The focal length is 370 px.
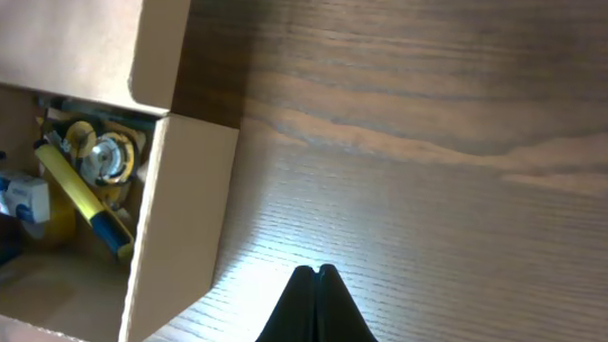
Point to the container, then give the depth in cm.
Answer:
(179,217), 22.7 cm

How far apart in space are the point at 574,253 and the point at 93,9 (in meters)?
0.33

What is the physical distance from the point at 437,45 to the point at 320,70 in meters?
0.09

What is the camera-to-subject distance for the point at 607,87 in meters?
0.23

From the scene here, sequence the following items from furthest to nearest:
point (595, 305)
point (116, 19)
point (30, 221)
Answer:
point (30, 221)
point (595, 305)
point (116, 19)

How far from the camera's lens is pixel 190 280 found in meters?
0.26

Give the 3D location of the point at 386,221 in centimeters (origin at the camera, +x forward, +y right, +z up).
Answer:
(26.7, 6.0, -3.6)

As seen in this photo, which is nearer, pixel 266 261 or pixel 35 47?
pixel 35 47

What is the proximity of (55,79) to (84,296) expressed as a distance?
0.500 ft

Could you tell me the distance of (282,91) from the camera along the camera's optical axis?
28.1cm

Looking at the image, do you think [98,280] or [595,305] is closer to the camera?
[595,305]

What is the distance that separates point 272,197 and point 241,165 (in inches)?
1.41

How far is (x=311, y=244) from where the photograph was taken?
0.28 m

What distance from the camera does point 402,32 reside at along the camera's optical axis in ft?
0.85

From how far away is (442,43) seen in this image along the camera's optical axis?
0.831 ft

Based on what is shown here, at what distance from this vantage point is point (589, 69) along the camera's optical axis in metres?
0.23

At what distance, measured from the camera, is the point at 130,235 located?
0.29 meters

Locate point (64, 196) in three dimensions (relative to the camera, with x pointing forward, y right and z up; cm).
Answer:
(30.7, -20.0, -2.1)
